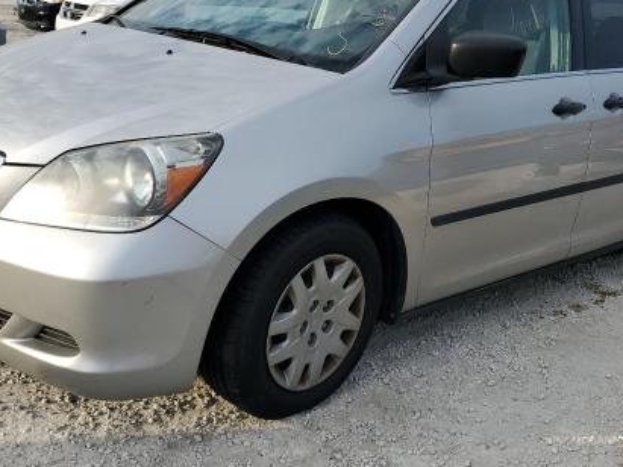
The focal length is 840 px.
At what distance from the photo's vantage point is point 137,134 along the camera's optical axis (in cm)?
246

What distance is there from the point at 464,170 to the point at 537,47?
799 millimetres

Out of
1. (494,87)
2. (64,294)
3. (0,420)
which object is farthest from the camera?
(494,87)

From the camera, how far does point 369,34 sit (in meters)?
3.02

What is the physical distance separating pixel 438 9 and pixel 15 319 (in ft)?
5.96

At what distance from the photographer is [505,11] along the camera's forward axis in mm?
3407

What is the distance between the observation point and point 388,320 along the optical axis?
3.19 meters

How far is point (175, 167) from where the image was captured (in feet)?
7.90

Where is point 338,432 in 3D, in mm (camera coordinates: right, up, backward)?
(94, -678, -2886)

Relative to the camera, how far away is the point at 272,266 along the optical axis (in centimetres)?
259

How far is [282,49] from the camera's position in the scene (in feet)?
10.0

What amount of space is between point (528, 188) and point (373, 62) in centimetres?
96

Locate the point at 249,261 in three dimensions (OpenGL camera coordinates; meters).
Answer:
(-0.19, -0.08, -2.57)

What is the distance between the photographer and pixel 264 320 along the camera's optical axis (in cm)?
264

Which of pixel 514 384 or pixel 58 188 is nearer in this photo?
pixel 58 188

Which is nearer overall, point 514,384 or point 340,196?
point 340,196

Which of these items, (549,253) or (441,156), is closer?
(441,156)

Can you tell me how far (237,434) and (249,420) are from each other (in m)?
0.09

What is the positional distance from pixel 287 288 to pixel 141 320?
1.70ft

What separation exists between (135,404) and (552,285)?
253cm

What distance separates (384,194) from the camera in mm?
2852

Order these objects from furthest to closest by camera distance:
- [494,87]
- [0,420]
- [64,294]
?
1. [494,87]
2. [0,420]
3. [64,294]

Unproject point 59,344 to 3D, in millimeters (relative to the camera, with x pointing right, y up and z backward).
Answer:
(-728, -322, -2470)
